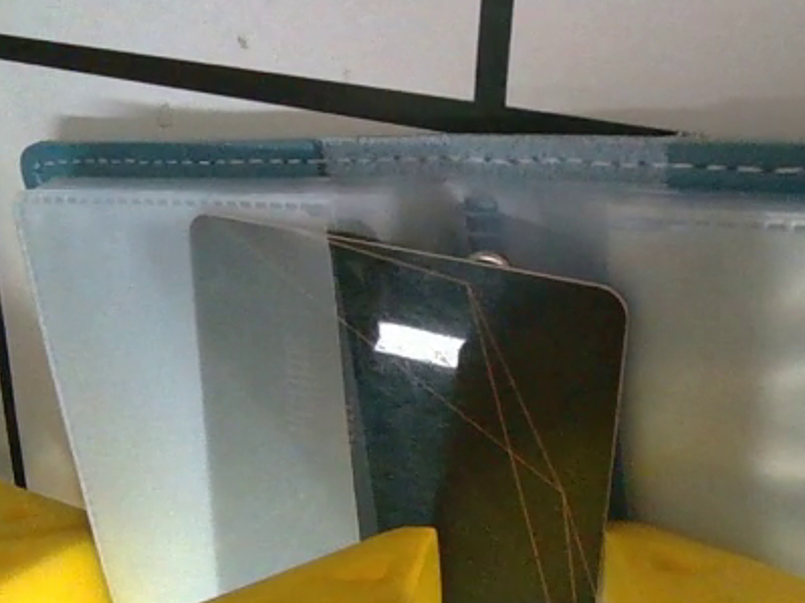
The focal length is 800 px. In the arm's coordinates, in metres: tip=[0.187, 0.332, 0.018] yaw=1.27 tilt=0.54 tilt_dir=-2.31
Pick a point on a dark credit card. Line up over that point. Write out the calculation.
Dark credit card: pixel (483, 368)
Spot straight below the gripper: (515, 568)
Gap right in the image ≈ -0.002 m
Gap up in the image ≈ 0.024 m
Image right, in the arm's axes = (cos(yaw), sin(yaw)) = (cos(1.27), sin(1.27)) = (0.296, 0.955)
Image up, in the arm's axes = (-sin(yaw), cos(yaw)) = (-0.955, 0.296)
Move = gap right × image right + gap up × image up = -0.002 × (0.296, 0.955) + 0.024 × (-0.955, 0.296) = (-0.024, 0.005) m
Target = tip + move = (0.187, 0.332) + (-0.024, 0.005) = (0.163, 0.337) m
Distance to move = √((-0.024)² + 0.005²) = 0.025 m
Lined up to begin with (within 0.02 m)? 0.025 ≥ 0.02, so no
